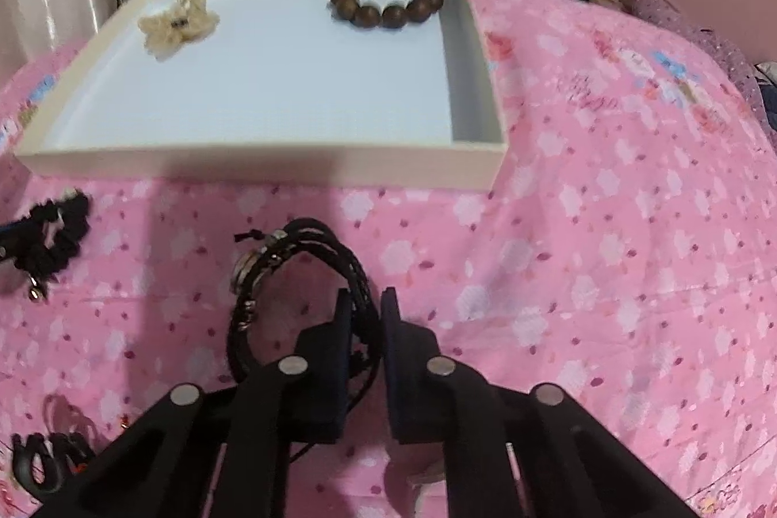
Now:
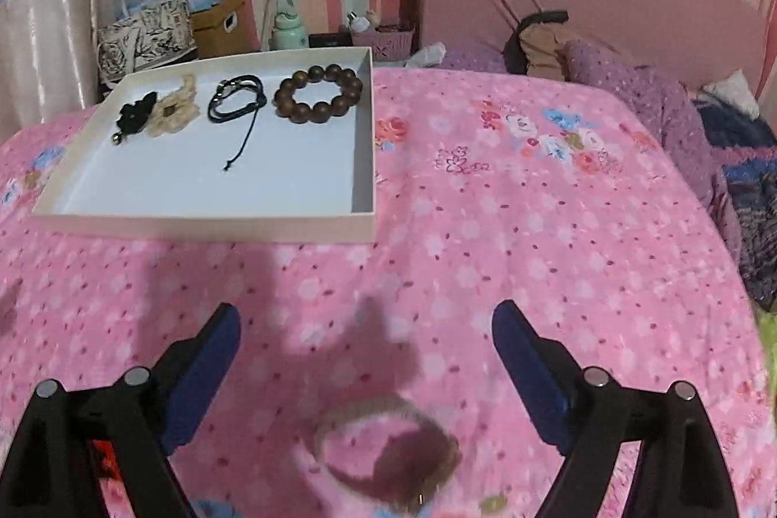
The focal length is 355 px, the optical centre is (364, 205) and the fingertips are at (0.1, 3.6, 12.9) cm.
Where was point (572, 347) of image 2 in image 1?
[711, 348]
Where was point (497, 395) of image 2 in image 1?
[640, 415]
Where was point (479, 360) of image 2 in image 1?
[624, 368]
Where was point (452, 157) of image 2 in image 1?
[573, 86]
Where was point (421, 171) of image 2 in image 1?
[541, 98]
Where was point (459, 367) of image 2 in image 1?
[603, 378]
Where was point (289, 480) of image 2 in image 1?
out of view
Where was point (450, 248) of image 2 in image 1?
[589, 207]
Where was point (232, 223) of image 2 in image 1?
[281, 153]
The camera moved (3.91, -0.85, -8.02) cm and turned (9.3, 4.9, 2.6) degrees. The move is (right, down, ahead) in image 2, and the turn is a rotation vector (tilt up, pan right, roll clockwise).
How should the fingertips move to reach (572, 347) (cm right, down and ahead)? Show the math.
Match in image 1: (711, 348)
Lens distortion: too large to triangulate
Depth: about 18.4 cm
Right of the camera: about 13.2 cm
Down from the camera: about 9.0 cm
From the fingertips = (right, down, depth) - fingertips = (13.2, 9.0, 18.4) - (0.1, 3.6, 12.9) = (13.1, 5.4, 5.5) cm
Between the fingers? no
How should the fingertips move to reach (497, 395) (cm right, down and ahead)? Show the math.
Match in image 1: (640, 415)
Lens distortion: too large to triangulate
Depth: about 17.2 cm
Right of the camera: about 7.6 cm
Down from the camera: about 10.9 cm
From the fingertips = (right, down, depth) - fingertips = (7.6, 10.9, 17.2) - (0.1, 3.6, 12.9) = (7.5, 7.3, 4.3) cm
Between the fingers? no
